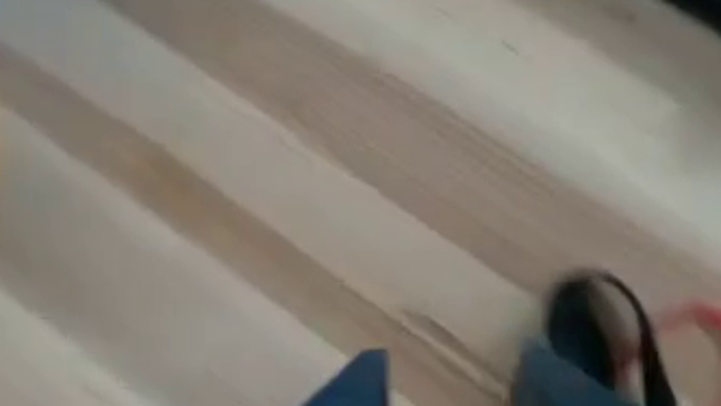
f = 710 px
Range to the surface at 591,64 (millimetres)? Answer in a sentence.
Seen from the camera, the surface at 591,64 lies at a depth of 212 millimeters.
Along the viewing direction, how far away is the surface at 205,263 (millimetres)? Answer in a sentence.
From the lens, the surface at 205,263 is about 208 millimeters away.
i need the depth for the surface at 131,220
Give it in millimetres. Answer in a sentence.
Measured from the camera, the surface at 131,220 is 214 millimeters away.
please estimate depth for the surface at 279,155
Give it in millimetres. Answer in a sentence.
The camera sees the surface at 279,155 at a depth of 214 millimeters.
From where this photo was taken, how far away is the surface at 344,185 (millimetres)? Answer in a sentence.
The camera is separated from the surface at 344,185 by 210 millimeters.
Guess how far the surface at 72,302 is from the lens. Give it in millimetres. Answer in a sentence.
Looking through the camera, the surface at 72,302 is about 209 millimeters away.
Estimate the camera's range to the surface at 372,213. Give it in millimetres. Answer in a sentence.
The photo places the surface at 372,213 at a depth of 207 millimeters.
